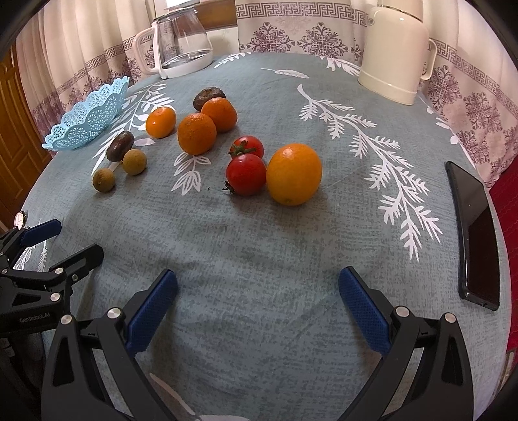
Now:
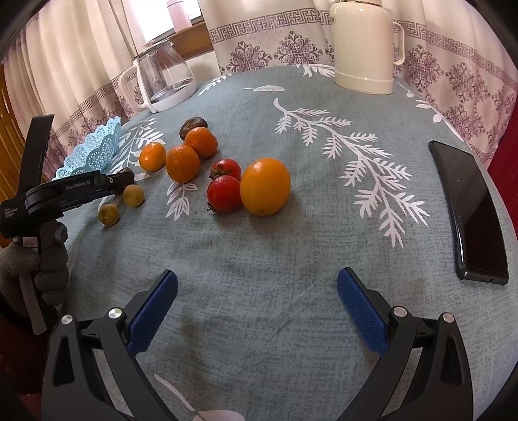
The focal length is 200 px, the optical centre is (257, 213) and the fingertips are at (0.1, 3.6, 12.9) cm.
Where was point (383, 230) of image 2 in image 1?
[403, 240]
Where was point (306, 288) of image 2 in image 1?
[327, 291]
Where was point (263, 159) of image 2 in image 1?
[294, 145]
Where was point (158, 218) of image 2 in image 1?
[162, 191]
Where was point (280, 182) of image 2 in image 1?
[313, 173]
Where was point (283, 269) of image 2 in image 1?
[307, 269]
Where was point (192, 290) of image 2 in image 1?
[202, 282]
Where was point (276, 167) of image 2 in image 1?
[311, 156]
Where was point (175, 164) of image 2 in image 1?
[190, 133]
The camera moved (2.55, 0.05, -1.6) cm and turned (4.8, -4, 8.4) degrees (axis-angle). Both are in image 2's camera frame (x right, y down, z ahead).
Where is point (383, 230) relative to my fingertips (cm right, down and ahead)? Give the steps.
Match in image 1: (403, 240)
Lens distortion: too large to triangulate
Depth ≈ 12.1 cm
Right of the camera ≈ 8.9 cm
Down from the camera ≈ 1.2 cm
Offset = (right, down, depth) − fingertips = (8.9, 1.2, 12.1) − (0.1, 3.6, 12.9) = (8.8, -2.4, -0.8) cm
Would the fingertips close on that exact spot? no
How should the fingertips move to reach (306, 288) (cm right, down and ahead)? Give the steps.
Match in image 1: (327, 291)
Lens distortion: too large to triangulate
Depth ≈ 11.2 cm
Right of the camera ≈ 2.9 cm
Down from the camera ≈ 4.5 cm
Offset = (right, down, depth) − fingertips = (2.9, 4.5, 11.2) − (0.1, 3.6, 12.9) = (2.8, 0.9, -1.7) cm
Would the fingertips close on that exact spot? maybe
